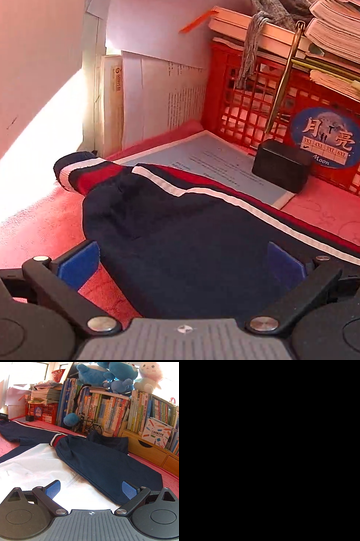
Measured from the camera, the small black box located at (281, 166) is 301 mm away.
The real-world distance between the small black box located at (281, 166) and the red crate located at (333, 129) is approximately 90 mm.
Looking through the camera, the red crate located at (333, 129) is about 305 mm away.
Seen from the camera, the spot at pixel (52, 6) lies at a depth of 171 mm.
The distance from the camera to the spot at pixel (293, 167) is 292 mm.
Measured from the camera, the spot at pixel (238, 108) is 378 mm away.
The spot at pixel (91, 335) lies at roughly 56 mm from the camera.
The distance from the camera to the spot at pixel (7, 0) comes out to 139 mm.
